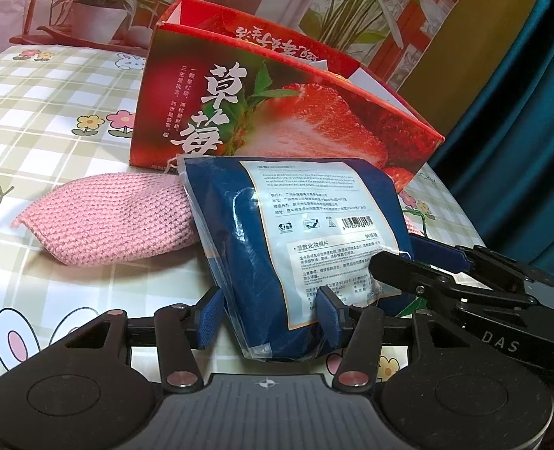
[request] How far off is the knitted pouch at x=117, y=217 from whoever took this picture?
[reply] It's 6.4 in away.
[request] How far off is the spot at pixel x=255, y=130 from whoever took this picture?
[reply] It's 9.0 in away.
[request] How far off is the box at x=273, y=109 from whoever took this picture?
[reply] It's 8.5 in away.
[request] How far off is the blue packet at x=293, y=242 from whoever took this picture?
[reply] It's 6.2 in away.
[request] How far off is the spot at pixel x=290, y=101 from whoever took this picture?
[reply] It's 8.4 in away.
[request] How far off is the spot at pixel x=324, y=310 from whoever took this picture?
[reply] It's 5.0 in away.
